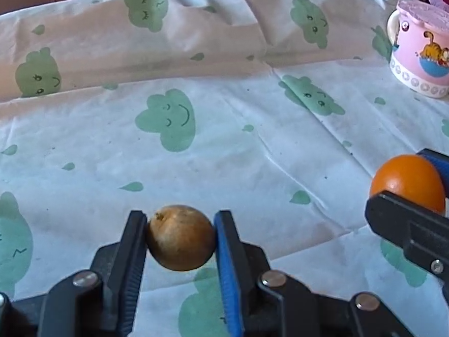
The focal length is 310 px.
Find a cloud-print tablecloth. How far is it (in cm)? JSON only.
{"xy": [97, 139], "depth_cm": 21.5}
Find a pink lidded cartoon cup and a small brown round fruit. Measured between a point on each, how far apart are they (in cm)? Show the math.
Pink lidded cartoon cup: at (428, 53), depth ~ 22.9 cm
Small brown round fruit: at (181, 237), depth ~ 10.1 cm
Gap across the image ~ 27.8 cm
Depth gap = 22.9 - 10.1 = 12.8 cm
Straight-line distance = sqrt(gap across the image**2 + depth gap**2) = sqrt(27.8**2 + 12.8**2) = 30.6 cm
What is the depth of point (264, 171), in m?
0.188
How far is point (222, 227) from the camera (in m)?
0.104
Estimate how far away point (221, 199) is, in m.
0.174
